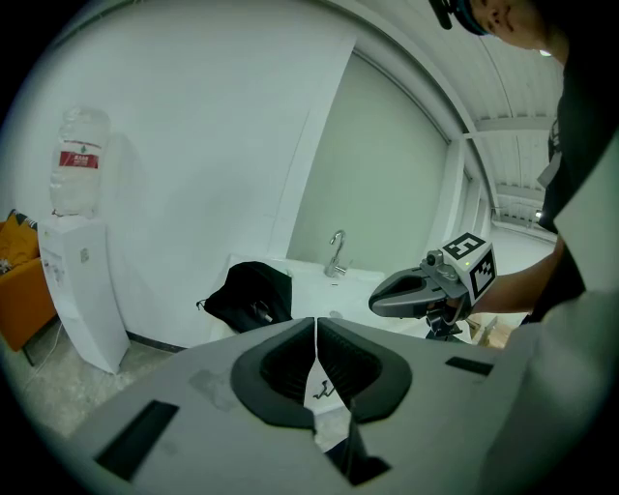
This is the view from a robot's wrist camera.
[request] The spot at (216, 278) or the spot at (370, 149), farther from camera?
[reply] the spot at (370, 149)
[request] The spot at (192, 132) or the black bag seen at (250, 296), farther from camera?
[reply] the spot at (192, 132)
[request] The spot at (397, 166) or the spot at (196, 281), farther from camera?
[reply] the spot at (397, 166)
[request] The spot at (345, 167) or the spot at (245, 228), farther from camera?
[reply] the spot at (345, 167)
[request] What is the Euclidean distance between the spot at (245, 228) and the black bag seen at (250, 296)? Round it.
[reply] 0.38 m
